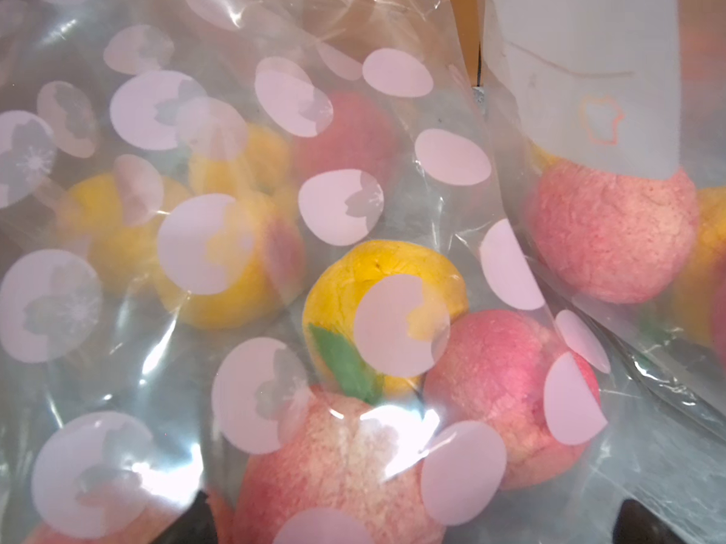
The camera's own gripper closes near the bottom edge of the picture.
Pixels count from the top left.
the yellow fruit at column 380, row 259 depth along approach from fingertips	4.5 cm
the yellow fruit at column 380, row 259 left/right of gripper	Left
required vertical gripper shift to the yellow fruit at column 380, row 259, wrist frame	Up by 4.3 cm
